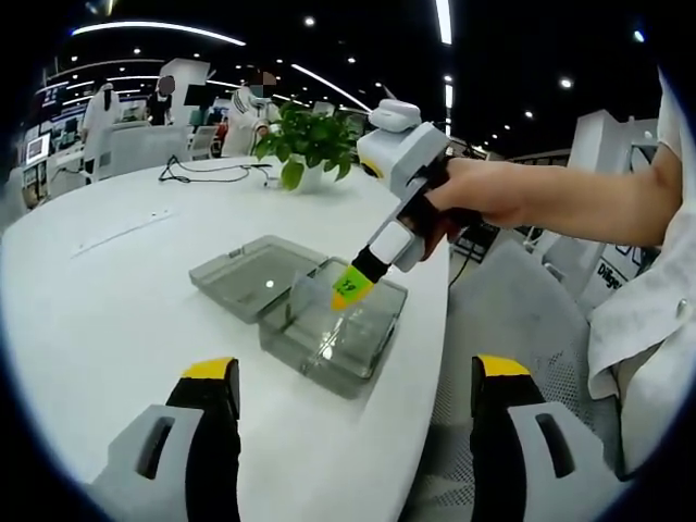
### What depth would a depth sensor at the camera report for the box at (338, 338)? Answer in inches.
10.1

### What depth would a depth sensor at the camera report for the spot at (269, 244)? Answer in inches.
13.7

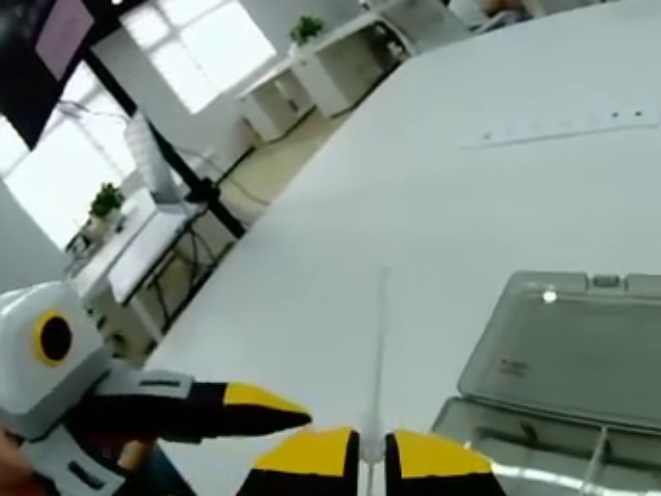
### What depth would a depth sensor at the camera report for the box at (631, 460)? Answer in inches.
6.7

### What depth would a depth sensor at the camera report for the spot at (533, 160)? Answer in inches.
17.6

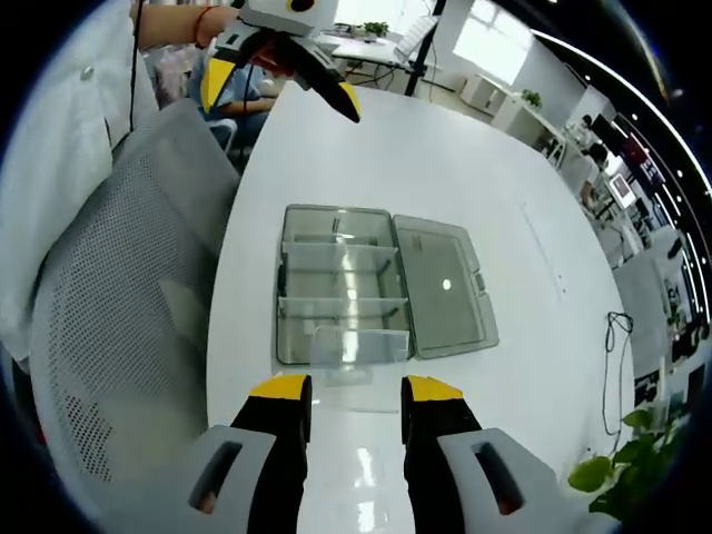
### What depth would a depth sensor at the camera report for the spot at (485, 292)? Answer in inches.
10.1

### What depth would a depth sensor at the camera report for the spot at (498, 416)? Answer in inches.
8.4

